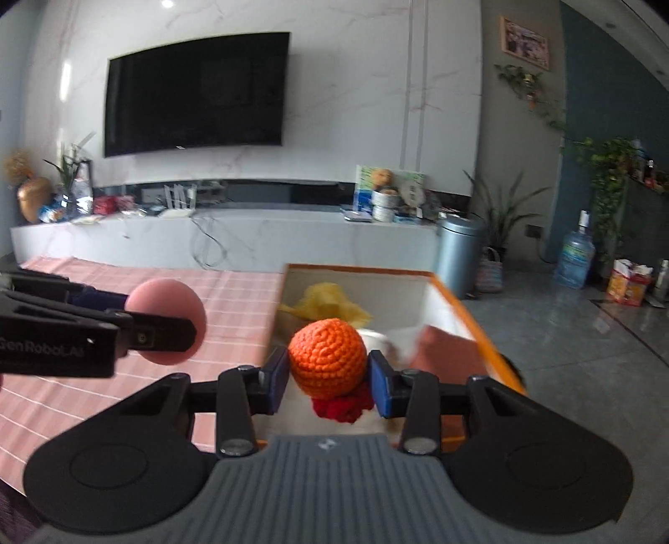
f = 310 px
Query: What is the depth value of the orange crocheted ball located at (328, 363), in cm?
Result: The depth is 11.8 cm.
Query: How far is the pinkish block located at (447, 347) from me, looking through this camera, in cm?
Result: Looks like 27.7 cm.
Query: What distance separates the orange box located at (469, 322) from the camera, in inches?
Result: The camera is 12.4 in from the orange box located at (469, 322).
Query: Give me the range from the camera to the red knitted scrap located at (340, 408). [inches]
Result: Estimated at 4.7 in.
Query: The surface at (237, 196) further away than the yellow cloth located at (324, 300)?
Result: Yes.
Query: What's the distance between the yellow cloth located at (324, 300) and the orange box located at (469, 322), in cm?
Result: Roughly 16.6 cm.
